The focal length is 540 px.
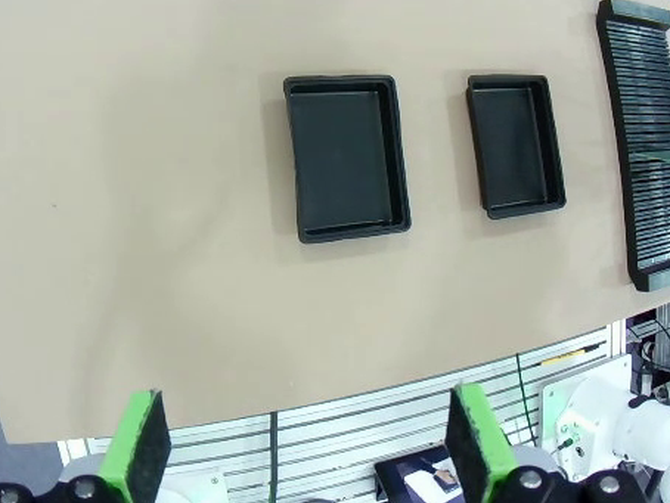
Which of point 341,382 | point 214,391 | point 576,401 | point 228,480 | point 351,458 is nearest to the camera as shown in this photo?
point 214,391

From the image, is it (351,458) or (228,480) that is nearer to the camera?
(228,480)

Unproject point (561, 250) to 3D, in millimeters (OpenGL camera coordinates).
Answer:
(338, 1, -745)

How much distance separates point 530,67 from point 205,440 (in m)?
0.73

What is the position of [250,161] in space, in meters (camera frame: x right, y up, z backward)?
(-0.097, 0.103, -0.599)

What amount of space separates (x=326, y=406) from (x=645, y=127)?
2.268ft

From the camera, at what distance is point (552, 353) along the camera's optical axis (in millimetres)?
913

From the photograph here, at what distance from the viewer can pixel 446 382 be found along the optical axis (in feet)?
2.79

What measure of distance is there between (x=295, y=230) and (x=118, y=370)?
26.4cm

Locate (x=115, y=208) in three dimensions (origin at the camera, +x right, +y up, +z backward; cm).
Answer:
(-24.3, 4.7, -55.4)

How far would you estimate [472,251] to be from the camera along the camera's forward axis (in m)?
0.70

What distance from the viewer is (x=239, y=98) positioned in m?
0.59

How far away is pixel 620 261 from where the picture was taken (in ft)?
2.59

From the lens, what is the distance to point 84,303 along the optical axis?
1.801ft

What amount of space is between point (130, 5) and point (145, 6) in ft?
0.06

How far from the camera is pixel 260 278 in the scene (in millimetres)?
610

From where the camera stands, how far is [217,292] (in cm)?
59.5

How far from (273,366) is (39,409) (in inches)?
11.36

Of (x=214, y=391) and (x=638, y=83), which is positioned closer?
(x=214, y=391)

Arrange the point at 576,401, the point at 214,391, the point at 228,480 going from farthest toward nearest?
the point at 576,401, the point at 228,480, the point at 214,391

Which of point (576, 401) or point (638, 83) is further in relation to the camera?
point (576, 401)

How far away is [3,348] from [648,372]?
7.656 ft

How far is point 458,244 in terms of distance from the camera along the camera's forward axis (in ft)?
2.26
